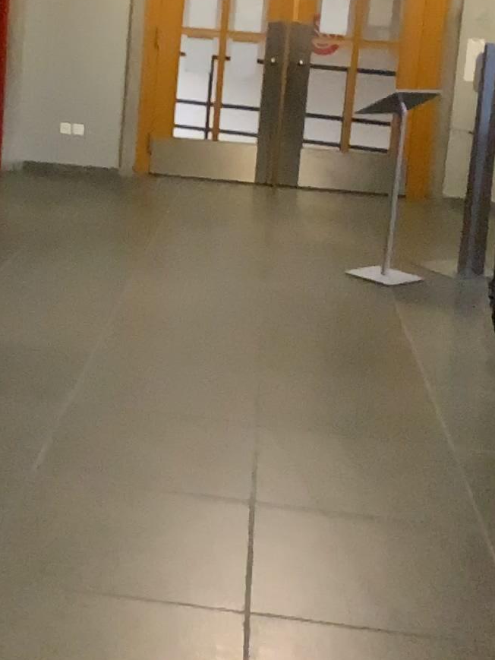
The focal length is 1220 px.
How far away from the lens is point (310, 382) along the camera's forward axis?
4901mm

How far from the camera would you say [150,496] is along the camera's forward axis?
3727mm

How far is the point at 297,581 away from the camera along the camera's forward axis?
3.32 metres

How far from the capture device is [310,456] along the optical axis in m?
4.17

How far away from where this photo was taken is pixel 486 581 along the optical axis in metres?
3.44

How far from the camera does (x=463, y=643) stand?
311 centimetres

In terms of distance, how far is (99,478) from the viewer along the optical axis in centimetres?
380
